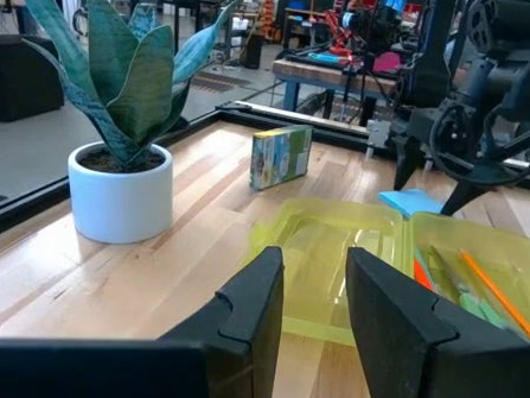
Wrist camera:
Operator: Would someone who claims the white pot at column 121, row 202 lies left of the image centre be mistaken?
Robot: No
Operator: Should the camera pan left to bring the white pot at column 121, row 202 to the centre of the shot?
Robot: Yes
